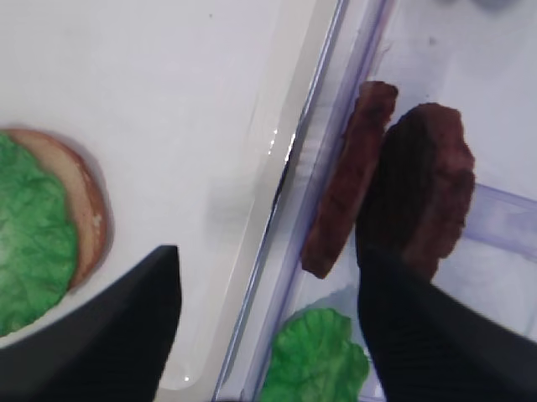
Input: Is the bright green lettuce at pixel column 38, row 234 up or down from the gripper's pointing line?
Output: down
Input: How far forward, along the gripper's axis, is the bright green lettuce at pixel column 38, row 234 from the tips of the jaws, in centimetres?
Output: 9.4
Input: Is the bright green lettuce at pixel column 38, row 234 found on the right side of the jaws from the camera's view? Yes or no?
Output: No.
